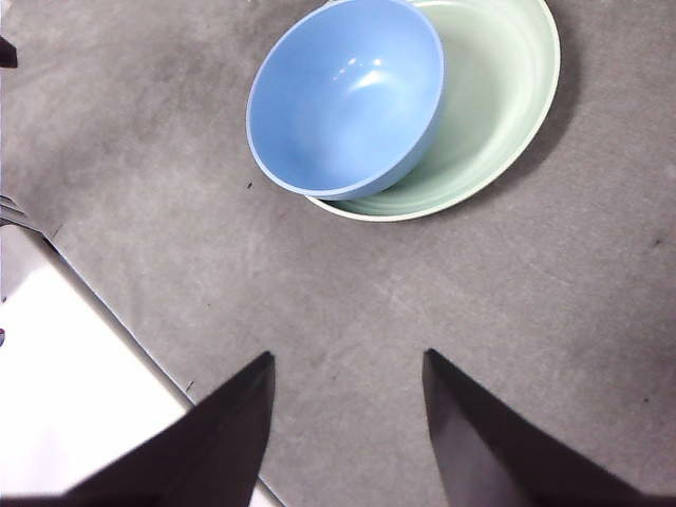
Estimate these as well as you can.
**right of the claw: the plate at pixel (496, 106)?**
yes

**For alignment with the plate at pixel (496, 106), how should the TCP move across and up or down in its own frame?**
right: 9.6 cm / up: 4.9 cm

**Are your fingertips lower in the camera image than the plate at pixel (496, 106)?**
yes

